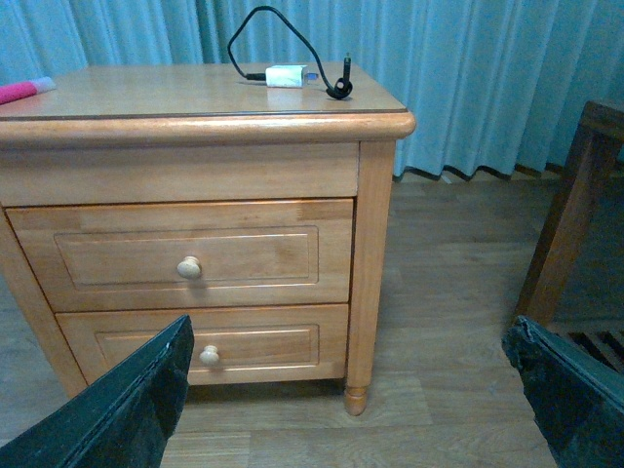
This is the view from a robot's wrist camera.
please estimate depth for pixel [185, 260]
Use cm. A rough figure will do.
Approximately 44 centimetres
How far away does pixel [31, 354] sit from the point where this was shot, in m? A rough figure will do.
Approximately 0.76 metres
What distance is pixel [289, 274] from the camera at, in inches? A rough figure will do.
Approximately 18 inches
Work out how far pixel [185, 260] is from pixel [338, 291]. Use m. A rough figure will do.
Approximately 0.19 metres
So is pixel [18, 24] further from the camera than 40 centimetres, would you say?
Yes
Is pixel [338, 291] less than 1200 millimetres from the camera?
Yes
